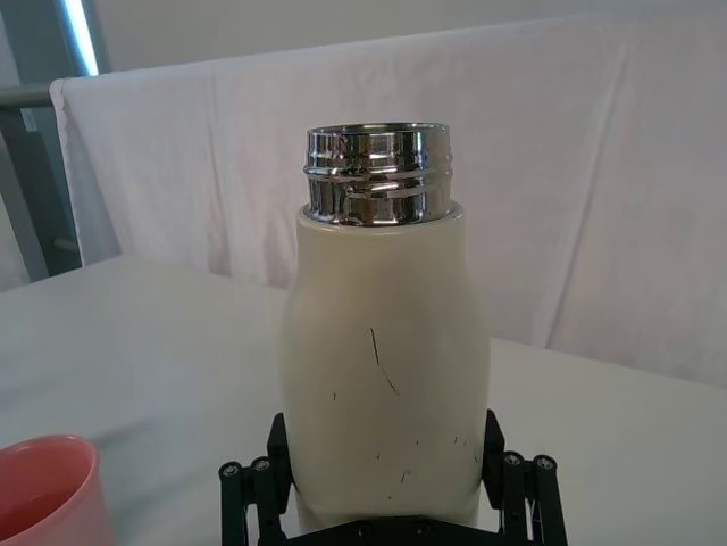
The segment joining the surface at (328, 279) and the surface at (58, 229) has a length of 124 cm.
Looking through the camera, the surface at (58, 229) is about 110 cm away.
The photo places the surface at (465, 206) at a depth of 50 cm.
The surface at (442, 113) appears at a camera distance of 48 cm.
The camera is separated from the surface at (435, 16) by 65 cm.
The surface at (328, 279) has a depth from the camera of 12 cm.
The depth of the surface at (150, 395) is 40 cm.
